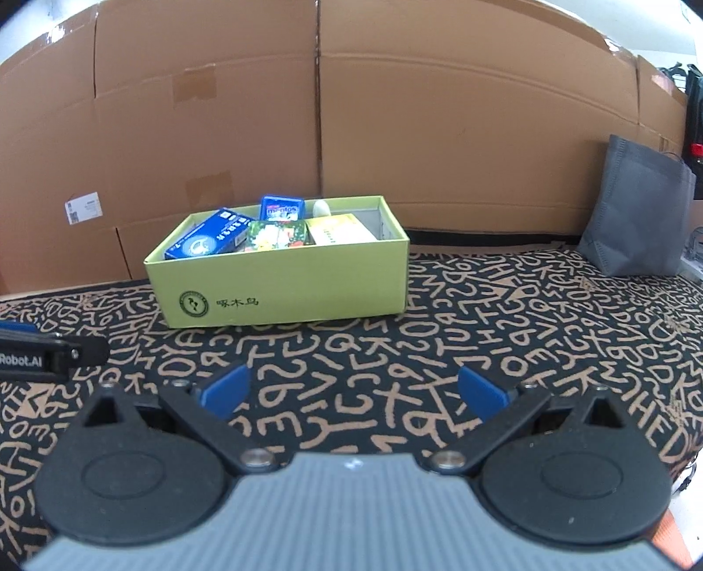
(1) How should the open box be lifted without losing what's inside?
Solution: Keep it level and support it from both sides so nothing tips out.
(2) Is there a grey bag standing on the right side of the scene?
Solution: Yes, there is.
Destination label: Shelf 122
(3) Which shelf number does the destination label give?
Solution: The label gives shelf 122.
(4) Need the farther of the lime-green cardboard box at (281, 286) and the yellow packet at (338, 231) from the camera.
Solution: The yellow packet
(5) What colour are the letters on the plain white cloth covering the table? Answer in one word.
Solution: Beige, but the cloth is black.
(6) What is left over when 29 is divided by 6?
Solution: The remainder is 5.
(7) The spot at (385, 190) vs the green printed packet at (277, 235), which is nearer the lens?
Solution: The green printed packet at (277, 235)
